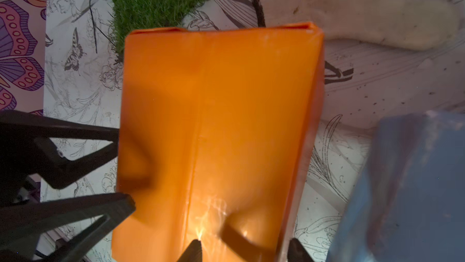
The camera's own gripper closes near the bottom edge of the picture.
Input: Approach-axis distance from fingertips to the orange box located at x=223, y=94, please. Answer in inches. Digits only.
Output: 1.5
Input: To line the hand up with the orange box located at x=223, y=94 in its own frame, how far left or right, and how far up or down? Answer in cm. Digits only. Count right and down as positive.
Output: [-1.2, -7.0]
